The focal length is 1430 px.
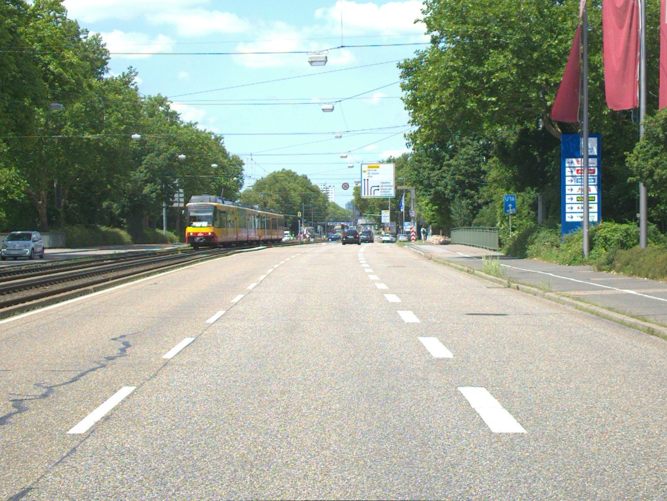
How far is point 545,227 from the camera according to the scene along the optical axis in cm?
5833

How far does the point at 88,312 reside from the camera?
24021 mm

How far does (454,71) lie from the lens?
54594 millimetres

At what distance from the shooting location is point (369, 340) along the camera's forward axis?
18.6 meters

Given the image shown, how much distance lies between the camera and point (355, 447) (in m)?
9.74

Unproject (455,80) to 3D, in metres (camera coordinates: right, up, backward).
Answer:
(4.67, 6.47, -54.75)

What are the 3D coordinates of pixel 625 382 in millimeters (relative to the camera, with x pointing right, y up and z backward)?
(2809, -1259, -13761)

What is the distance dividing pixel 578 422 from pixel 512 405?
1.09m

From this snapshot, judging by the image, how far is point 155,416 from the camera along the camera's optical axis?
11.3 meters

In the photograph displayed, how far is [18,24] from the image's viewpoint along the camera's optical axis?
69.3 meters

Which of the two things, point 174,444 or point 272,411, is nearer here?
point 174,444

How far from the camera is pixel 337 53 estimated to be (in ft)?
161

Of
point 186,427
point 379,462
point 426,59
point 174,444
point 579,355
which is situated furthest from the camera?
point 426,59

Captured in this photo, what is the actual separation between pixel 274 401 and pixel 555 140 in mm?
52292

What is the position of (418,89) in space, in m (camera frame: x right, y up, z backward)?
(3.43, 6.45, -57.82)

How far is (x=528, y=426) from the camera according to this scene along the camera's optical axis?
35.0 feet

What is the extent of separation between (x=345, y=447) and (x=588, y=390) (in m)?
4.11

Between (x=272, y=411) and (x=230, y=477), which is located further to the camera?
(x=272, y=411)

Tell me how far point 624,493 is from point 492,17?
4812 centimetres

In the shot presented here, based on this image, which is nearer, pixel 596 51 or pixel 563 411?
pixel 563 411

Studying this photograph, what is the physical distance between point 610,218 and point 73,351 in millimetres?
40500

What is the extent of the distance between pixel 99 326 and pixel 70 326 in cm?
42

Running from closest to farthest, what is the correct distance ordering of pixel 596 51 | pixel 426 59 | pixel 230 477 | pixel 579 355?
pixel 230 477
pixel 579 355
pixel 596 51
pixel 426 59
